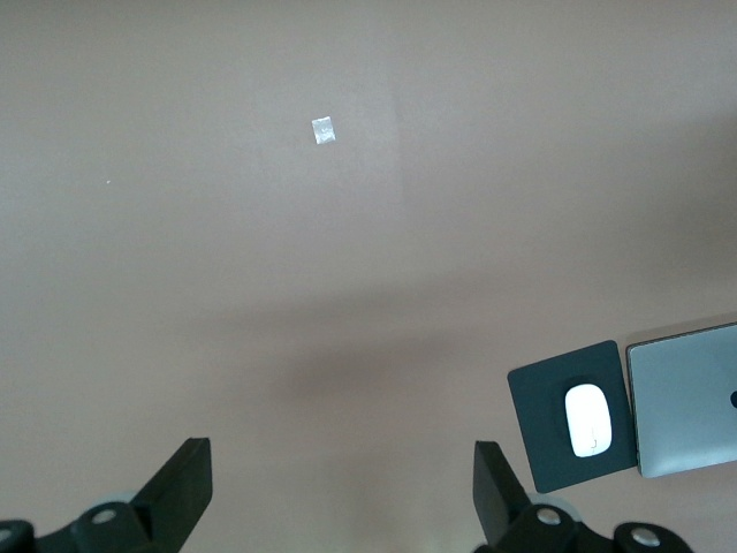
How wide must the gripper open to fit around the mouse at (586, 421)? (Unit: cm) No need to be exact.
Approximately 6 centimeters.
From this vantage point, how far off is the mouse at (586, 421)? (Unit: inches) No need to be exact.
I'd say 25 inches.
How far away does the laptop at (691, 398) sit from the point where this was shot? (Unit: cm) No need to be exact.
I'd say 64 centimeters.
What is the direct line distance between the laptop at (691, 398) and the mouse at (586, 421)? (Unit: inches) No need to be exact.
Around 6 inches, point to point.
